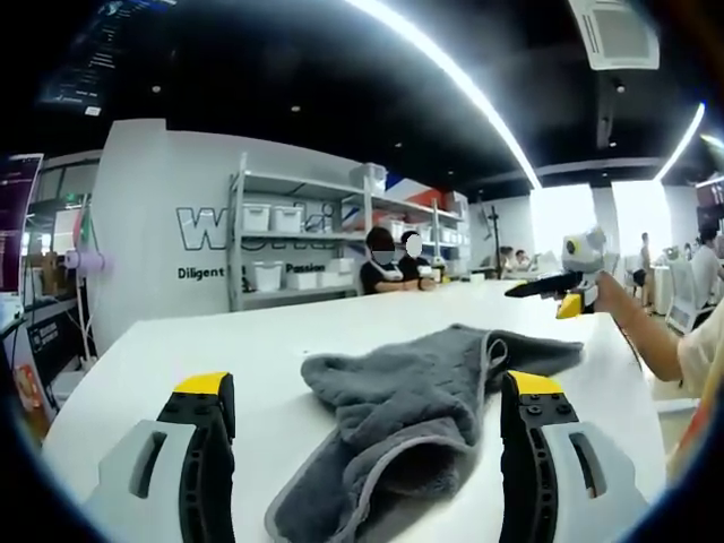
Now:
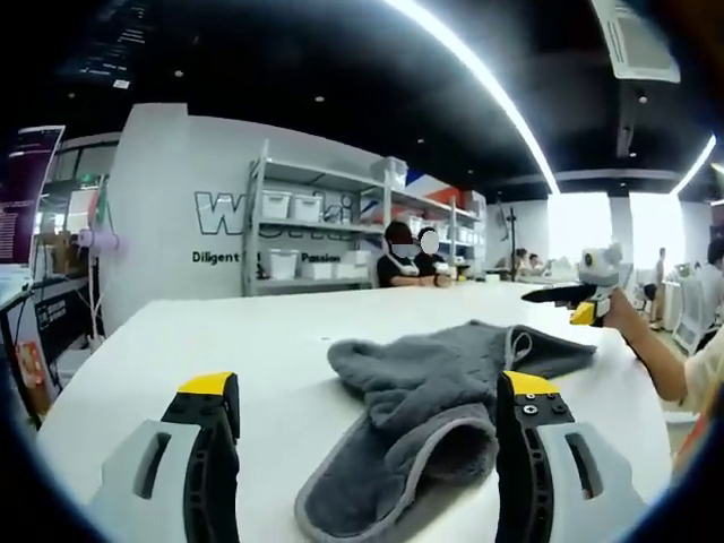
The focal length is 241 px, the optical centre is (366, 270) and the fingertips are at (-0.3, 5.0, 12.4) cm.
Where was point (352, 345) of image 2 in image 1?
[324, 360]
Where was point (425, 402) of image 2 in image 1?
[389, 418]
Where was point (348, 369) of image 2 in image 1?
[320, 384]
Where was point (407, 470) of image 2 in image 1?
[360, 489]
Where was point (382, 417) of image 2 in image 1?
[349, 433]
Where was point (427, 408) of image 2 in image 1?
[389, 425]
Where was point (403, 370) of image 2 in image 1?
[375, 383]
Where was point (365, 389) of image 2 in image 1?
[336, 404]
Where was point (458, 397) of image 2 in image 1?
[422, 412]
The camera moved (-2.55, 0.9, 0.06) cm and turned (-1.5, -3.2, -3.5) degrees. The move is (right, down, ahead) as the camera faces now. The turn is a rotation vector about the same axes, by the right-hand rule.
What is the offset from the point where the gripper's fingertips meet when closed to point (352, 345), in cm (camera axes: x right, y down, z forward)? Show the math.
Same point in image 1: (324, 360)
Lens distortion: too large to triangulate
Depth by eye ≈ 28.3 cm
Right of the camera ≈ -1.7 cm
Down from the camera ≈ 9.1 cm
Offset = (right, down, depth) - fingertips = (-1.7, 9.1, 28.3) - (-0.3, 5.0, 12.4) = (-1.4, 4.1, 15.9) cm
Between the fingers? no
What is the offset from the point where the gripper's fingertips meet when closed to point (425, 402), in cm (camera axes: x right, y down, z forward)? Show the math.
Same point in image 1: (389, 418)
Lens distortion: too large to triangulate
Depth by eye ≈ 15.7 cm
Right of the camera ≈ 4.5 cm
Down from the camera ≈ 9.8 cm
Offset = (right, down, depth) - fingertips = (4.5, 9.8, 15.7) - (-0.3, 5.0, 12.4) = (4.8, 4.8, 3.3) cm
Between the fingers? no
